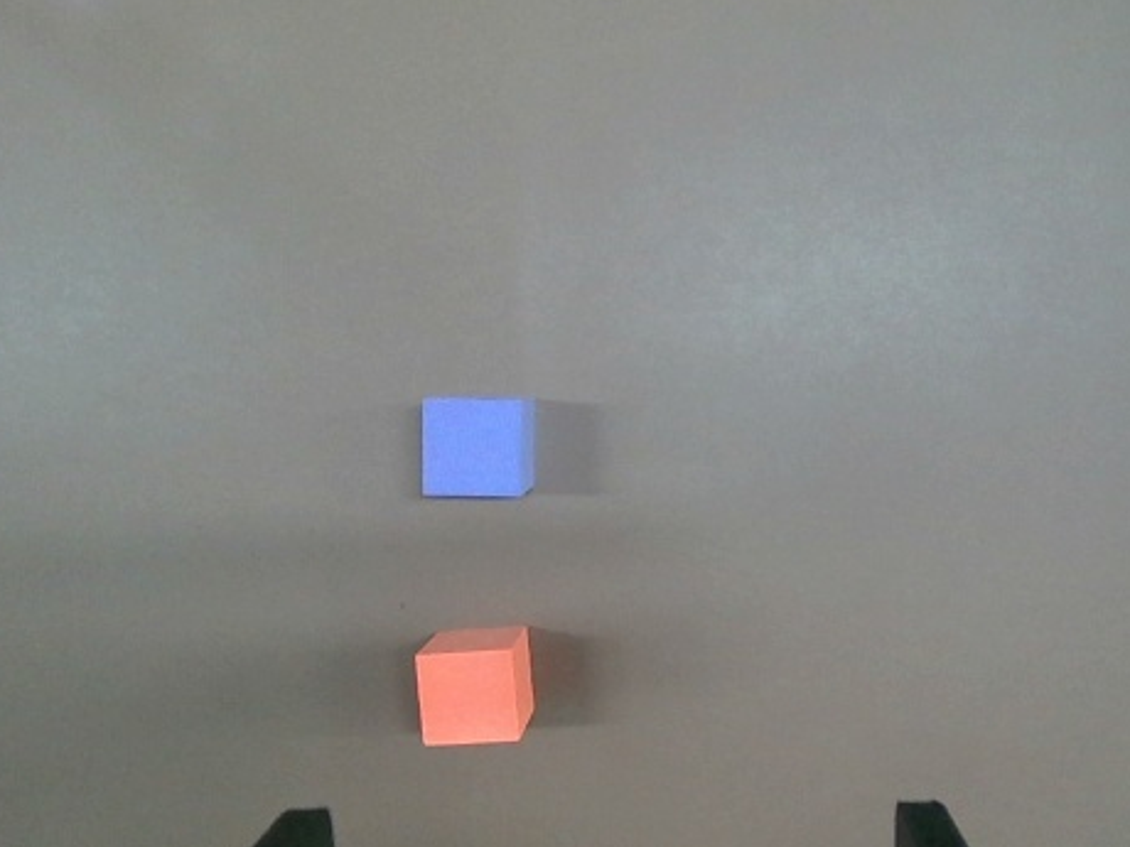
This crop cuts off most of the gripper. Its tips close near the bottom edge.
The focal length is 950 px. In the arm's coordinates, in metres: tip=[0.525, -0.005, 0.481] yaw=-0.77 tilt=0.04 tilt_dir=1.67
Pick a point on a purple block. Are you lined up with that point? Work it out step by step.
Purple block: pixel (480, 445)
Going straight down, the gripper lands at: (678, 498)
Gap right in the image ≈ -0.120 m
Gap up in the image ≈ 0.041 m
Image right, in the arm's axes = (cos(yaw), sin(yaw)) = (cos(-0.77), sin(-0.77)) = (0.718, -0.696)
Image up, in the arm's axes = (-sin(yaw), cos(yaw)) = (0.696, 0.718)
Move = gap right · image right + gap up · image up = -0.120 · (0.718, -0.696) + 0.041 · (0.696, 0.718) = (-0.058, 0.113) m
Target = tip + move = (0.525, -0.005) + (-0.058, 0.113) = (0.467, 0.108) m
Distance to move = √((-0.058)² + 0.113²) = 0.127 m
Lined up (within 0.02 m)? 0.127 ≥ 0.02, so no
